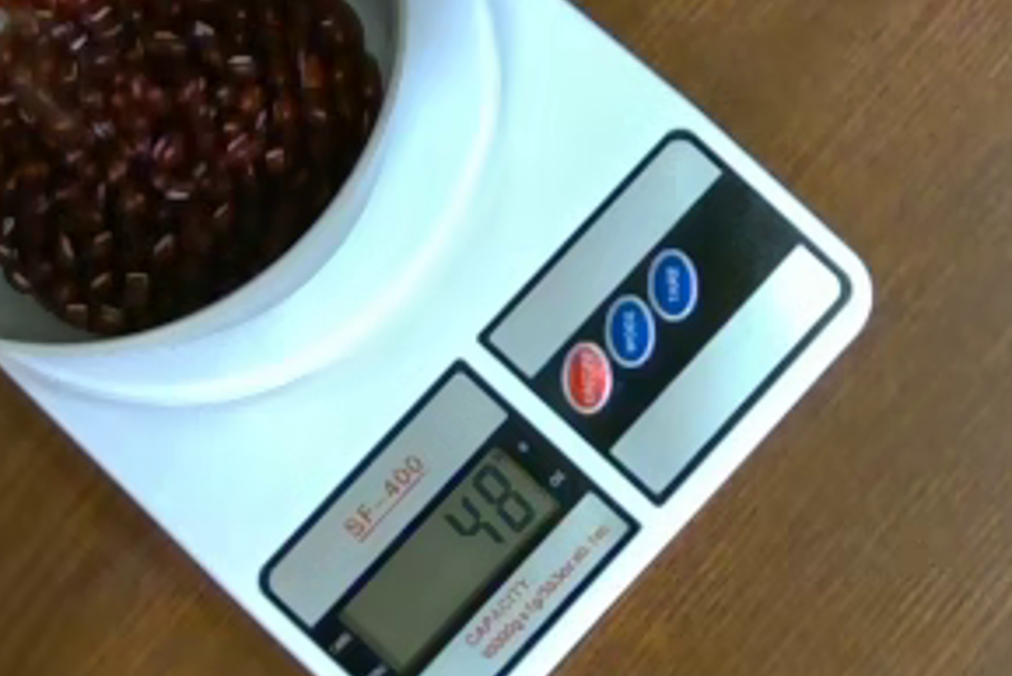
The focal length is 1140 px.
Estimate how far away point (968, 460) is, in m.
0.266
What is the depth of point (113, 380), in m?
0.244
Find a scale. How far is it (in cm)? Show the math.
Pixel: (449, 422)
Edge pixels: (180, 543), (622, 46)
Size in pixels = √((622 − 180)² + (543 − 46)²) = 665 px
Physical size ≈ 15.2 cm
Depth = focal length × physical size / size in pixels = 1140 × 15.2 / 665 = 26.1 cm
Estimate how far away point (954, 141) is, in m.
0.278
